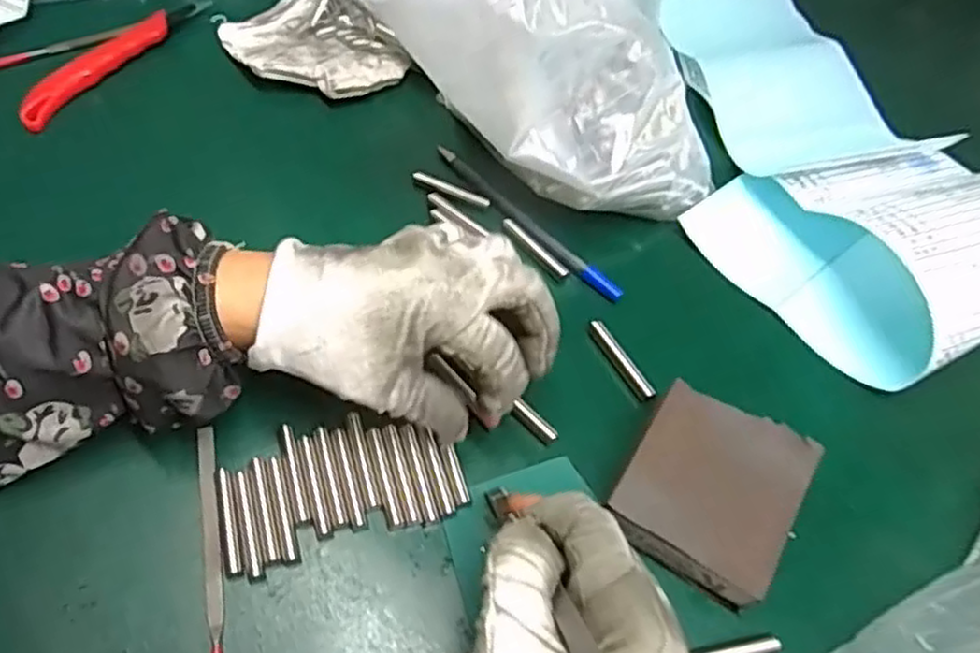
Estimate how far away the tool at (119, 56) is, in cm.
47.2
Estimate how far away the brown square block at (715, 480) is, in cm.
31.9
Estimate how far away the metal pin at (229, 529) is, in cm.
31.7
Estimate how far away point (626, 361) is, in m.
0.362
